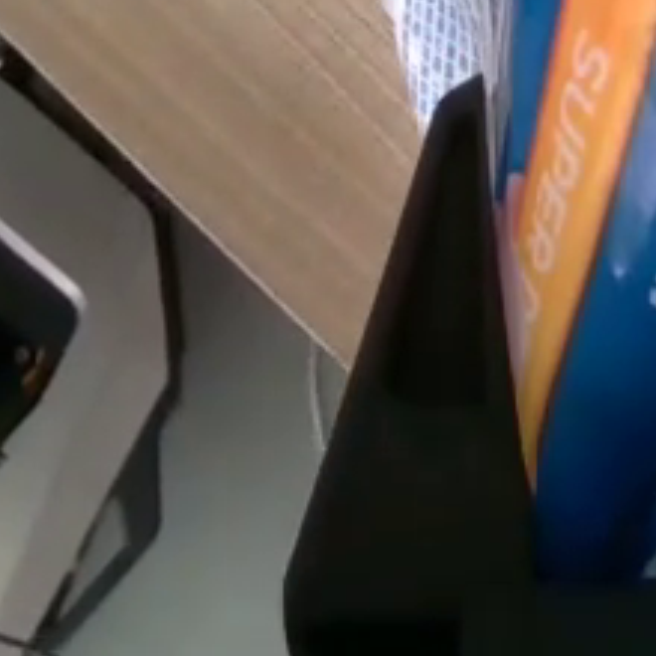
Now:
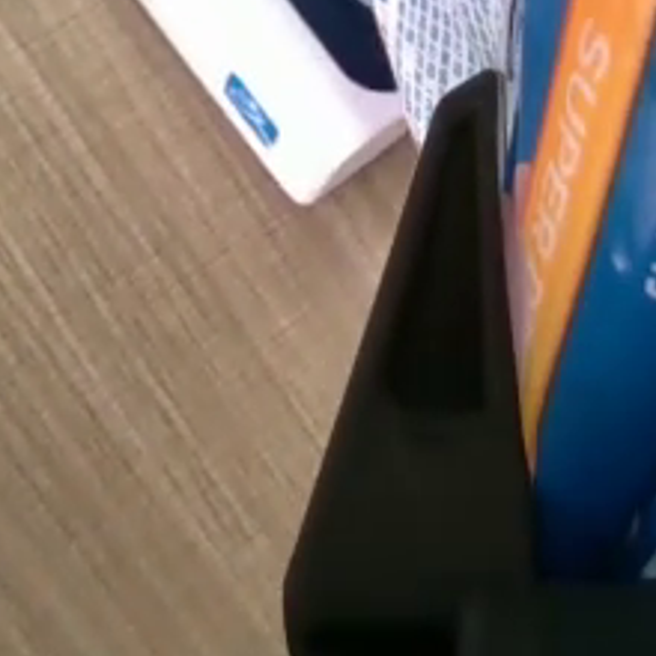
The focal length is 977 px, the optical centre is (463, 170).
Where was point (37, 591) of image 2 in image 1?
[94, 12]
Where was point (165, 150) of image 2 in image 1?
out of view
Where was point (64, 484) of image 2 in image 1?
out of view
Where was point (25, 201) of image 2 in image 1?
out of view
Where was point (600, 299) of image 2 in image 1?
on the gripper
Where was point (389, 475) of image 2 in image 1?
on the gripper
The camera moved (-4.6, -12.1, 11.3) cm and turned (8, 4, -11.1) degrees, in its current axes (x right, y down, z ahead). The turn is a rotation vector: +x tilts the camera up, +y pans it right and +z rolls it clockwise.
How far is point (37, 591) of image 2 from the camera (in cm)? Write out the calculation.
In image 1: (94, 12)
Lens distortion: small
Corrected for the turn = (94, 12) rotated by (-8, -4, 11.1) degrees = (47, 71)
Disparity in y = 71 − 591 = -520 px
Pixels from centre = 71 − 170 = -99 px
Depth = (focal length × move down − pixels from centre × move ahead) ÷ disparity = (977 × (-12.1) − (-99) × 11.3) ÷ (-520) = (-11821.7 − (-1118.7)) ÷ (-520) = -10703 ÷ (-520) = 20.6 cm
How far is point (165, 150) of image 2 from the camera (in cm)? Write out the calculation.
In image 1: out of view, so can't triangulate
Depth ≈ 22.6 cm
